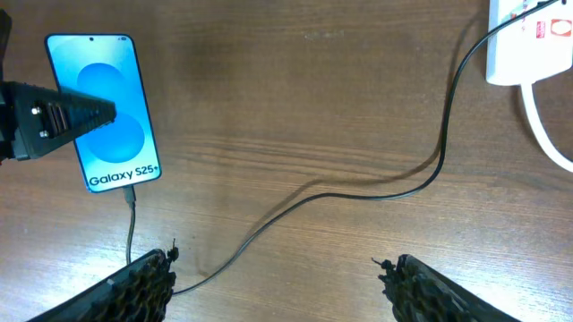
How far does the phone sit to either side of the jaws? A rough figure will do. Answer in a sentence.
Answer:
The side offset from the fingertips to the phone works out to 8 inches to the left.
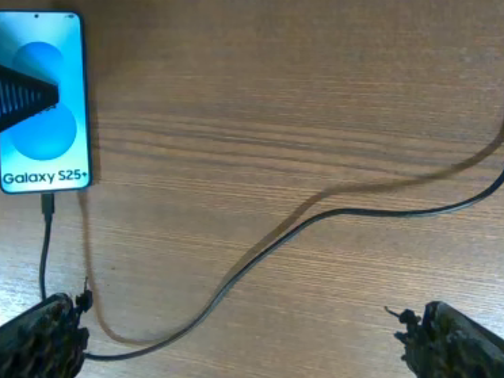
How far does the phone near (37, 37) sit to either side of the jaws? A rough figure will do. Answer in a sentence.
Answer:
The side offset from the fingertips to the phone works out to 8 inches to the left.
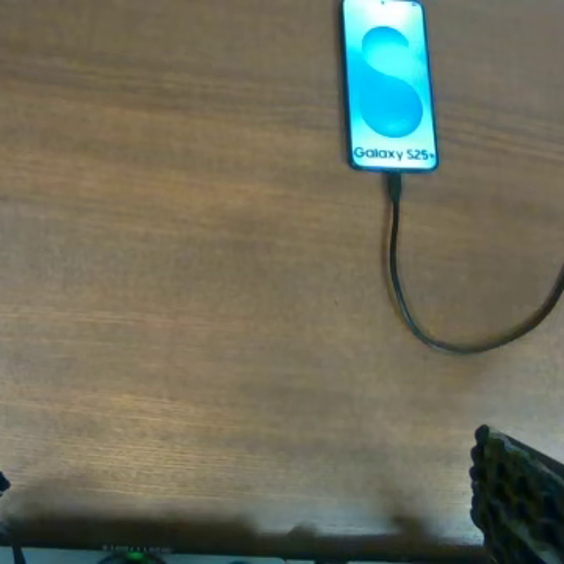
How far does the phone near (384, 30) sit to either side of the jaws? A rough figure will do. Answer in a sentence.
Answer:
The side offset from the fingertips to the phone works out to 5 inches to the right.
